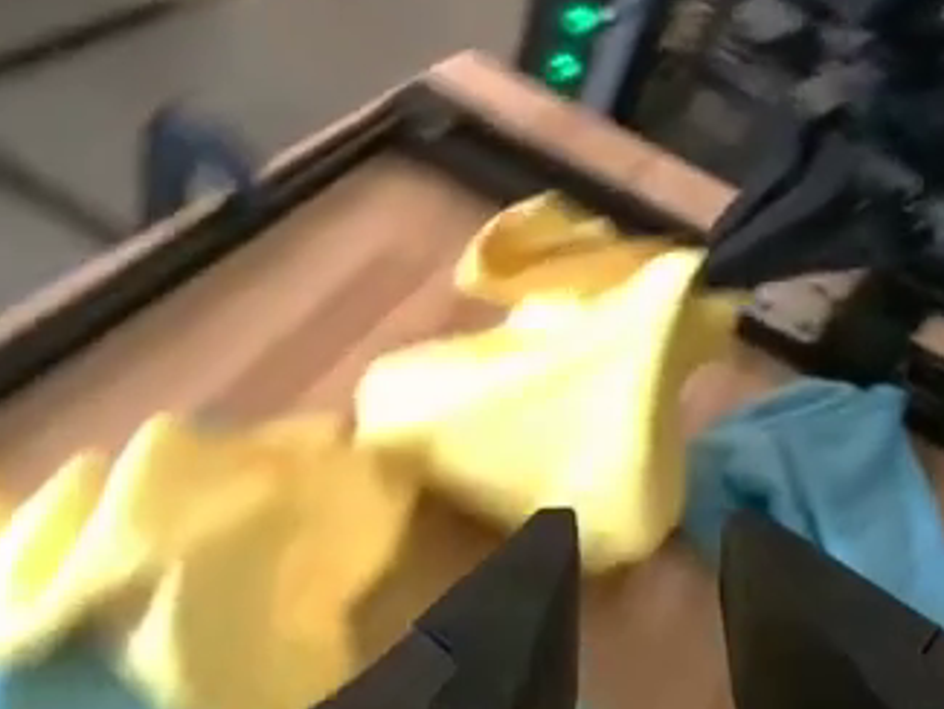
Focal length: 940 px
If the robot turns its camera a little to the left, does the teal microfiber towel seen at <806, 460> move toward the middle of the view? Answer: No
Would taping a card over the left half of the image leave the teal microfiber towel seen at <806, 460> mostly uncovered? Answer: Yes
